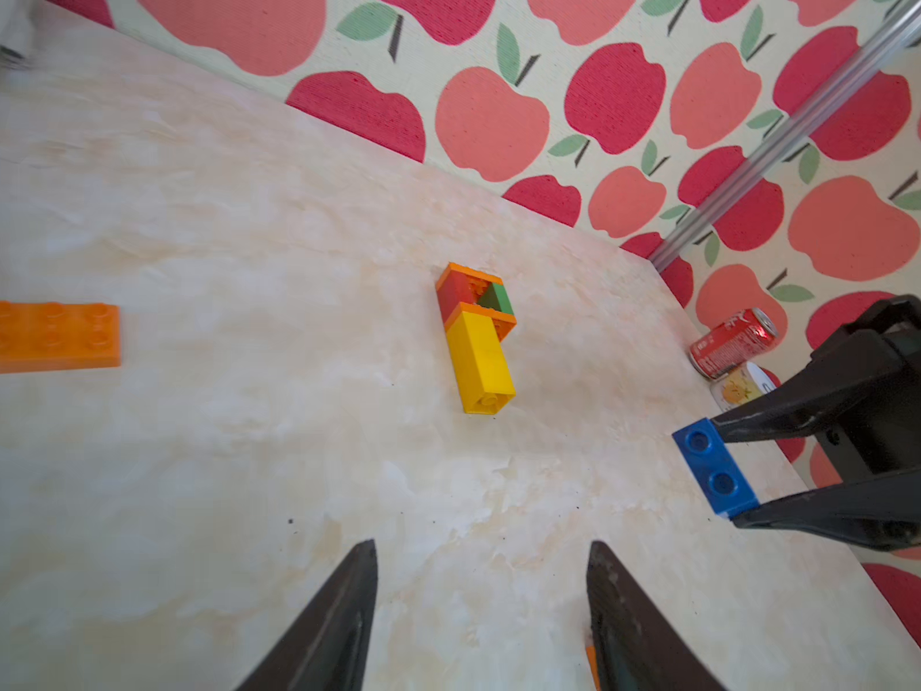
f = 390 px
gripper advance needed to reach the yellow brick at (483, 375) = 19.8 centimeters
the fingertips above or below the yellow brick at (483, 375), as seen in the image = Below
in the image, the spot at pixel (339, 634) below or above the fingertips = Below
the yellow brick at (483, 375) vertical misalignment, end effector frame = 7.5 centimeters down
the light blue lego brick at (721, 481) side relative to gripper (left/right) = Right
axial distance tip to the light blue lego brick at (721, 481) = 4.6 centimeters
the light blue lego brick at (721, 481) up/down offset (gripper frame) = 2.4 centimeters down
